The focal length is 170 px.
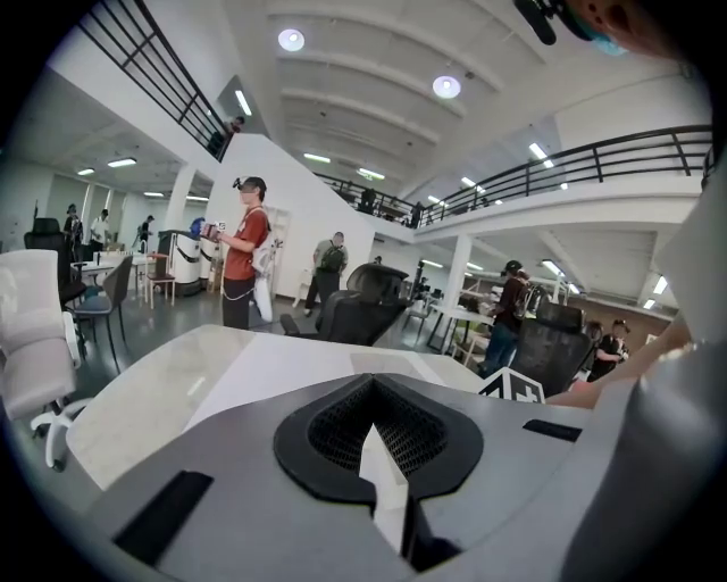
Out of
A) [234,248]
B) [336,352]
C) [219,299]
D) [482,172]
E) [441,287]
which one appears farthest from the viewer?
[441,287]

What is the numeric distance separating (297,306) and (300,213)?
2.003m

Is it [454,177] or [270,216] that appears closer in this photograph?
[270,216]

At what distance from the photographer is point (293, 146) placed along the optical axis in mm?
5945

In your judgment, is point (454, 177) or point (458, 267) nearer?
point (458, 267)

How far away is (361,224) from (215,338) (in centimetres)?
372.7

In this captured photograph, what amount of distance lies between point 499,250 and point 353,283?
517.4 centimetres

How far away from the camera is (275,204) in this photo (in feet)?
10.445

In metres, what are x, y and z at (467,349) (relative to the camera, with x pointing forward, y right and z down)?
(2.136, 1.399, 0.836)

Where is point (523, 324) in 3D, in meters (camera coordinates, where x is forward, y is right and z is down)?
(1.035, 1.190, 0.266)

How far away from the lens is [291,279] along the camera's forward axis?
3579 mm

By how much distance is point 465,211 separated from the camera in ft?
13.281

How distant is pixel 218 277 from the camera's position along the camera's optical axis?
2702 millimetres

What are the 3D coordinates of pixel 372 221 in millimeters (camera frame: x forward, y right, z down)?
(5185, 147, -2168)

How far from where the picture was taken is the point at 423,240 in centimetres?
496.3

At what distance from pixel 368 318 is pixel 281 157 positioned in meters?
4.187

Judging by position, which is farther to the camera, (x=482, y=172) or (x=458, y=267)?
(x=482, y=172)

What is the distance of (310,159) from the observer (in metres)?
6.736

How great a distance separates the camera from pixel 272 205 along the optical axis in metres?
3.170

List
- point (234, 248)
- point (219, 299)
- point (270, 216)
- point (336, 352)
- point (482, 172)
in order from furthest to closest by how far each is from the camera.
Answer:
point (482, 172)
point (270, 216)
point (219, 299)
point (234, 248)
point (336, 352)

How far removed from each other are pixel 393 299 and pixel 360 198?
5447 millimetres

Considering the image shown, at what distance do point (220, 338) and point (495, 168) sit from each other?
26.462ft

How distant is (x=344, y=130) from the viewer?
4919 mm
